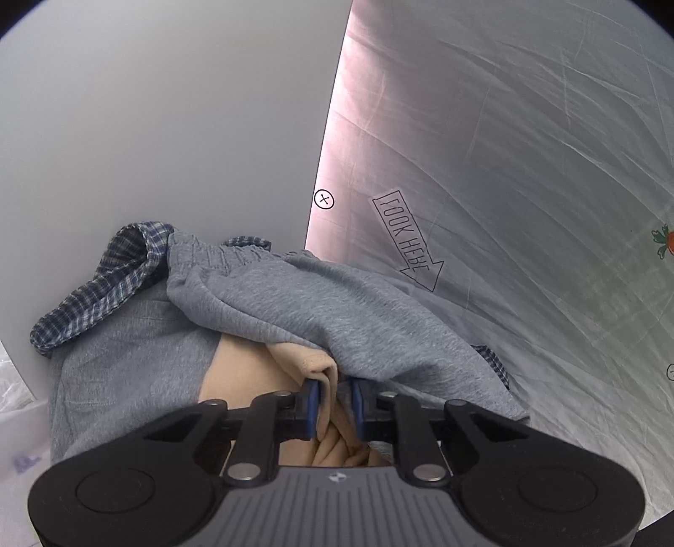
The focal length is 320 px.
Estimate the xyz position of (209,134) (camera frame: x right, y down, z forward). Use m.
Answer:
(-0.109, -0.150, 0.228)

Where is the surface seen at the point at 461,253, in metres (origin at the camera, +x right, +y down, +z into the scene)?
(0.149, -0.065, 0.353)

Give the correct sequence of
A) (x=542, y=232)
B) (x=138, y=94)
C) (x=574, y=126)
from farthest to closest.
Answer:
1. (x=542, y=232)
2. (x=574, y=126)
3. (x=138, y=94)

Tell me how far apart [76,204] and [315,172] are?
0.874ft

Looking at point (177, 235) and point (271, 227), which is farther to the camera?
point (271, 227)

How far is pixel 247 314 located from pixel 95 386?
0.147 m

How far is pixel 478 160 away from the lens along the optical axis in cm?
27.7

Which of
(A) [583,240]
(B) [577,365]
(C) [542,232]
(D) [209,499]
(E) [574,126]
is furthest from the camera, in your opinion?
(B) [577,365]

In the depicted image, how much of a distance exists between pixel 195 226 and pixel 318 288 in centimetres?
15.9

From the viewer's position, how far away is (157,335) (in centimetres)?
20.9

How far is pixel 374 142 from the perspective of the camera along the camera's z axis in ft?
1.093

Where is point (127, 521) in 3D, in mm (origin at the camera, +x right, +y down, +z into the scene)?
(-38, 39, 38)

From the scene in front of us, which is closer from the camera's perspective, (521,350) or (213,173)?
(213,173)

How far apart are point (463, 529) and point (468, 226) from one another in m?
0.342

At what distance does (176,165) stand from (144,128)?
0.047 metres

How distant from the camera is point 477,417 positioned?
84 mm

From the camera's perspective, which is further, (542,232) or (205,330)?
(542,232)

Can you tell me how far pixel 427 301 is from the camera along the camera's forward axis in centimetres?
40.5

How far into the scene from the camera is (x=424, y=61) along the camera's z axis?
24.2 centimetres

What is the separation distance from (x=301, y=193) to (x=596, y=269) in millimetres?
345

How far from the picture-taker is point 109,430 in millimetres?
148

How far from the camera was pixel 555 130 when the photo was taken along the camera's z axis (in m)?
0.202

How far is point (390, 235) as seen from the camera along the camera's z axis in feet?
1.278
